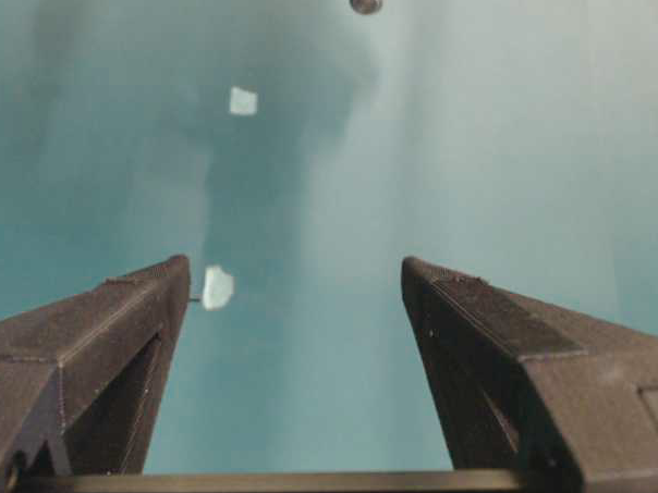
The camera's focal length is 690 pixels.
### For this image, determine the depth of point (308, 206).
26.7 cm.

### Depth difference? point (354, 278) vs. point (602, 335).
Approximately 17.4 cm.

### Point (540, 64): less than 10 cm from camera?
No

